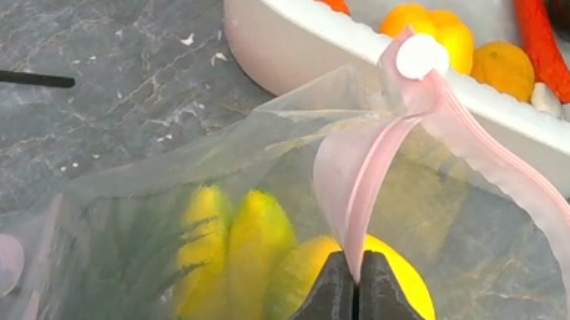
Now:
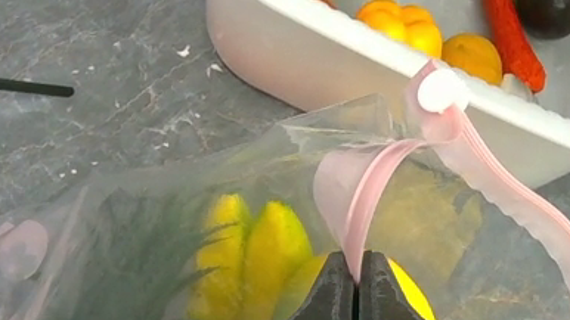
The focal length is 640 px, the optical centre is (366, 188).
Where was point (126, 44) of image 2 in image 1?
[128, 33]
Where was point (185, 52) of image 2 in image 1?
[189, 40]
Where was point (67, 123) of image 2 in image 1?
[68, 114]
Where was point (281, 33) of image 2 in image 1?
[285, 23]
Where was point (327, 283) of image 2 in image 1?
on the gripper
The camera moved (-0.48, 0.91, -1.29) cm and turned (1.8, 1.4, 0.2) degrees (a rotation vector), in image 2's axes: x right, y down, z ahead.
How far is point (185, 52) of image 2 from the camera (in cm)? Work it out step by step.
Match in image 1: (189, 40)
Lens distortion: small
Without the rotation = (189, 40) rotated by (-1.8, -1.4, -0.2) degrees = (173, 61)
Disparity in x = 173 - 185 = -12 px
Pixels from centre = 173 - 366 = -193 px
Depth = (focal length * move right - pixels from centre * move ahead) / disparity = (640 * (-0.48) - (-193) * (-1.29)) / (-12) = (-307.2 - 248.97) / (-12) = -556.17 / (-12) = 46.3 cm
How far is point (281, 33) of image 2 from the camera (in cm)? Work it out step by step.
Match in image 1: (285, 23)
Lens distortion: small
Without the rotation = (285, 23) rotated by (-1.8, -1.4, -0.2) degrees = (269, 44)
Disparity in x = 269 - 281 = -12 px
Pixels from centre = 269 - 366 = -97 px
Depth = (focal length * move right - pixels from centre * move ahead) / disparity = (640 * (-0.48) - (-97) * (-1.29)) / (-12) = (-307.2 - 125.13) / (-12) = -432.33 / (-12) = 36.0 cm
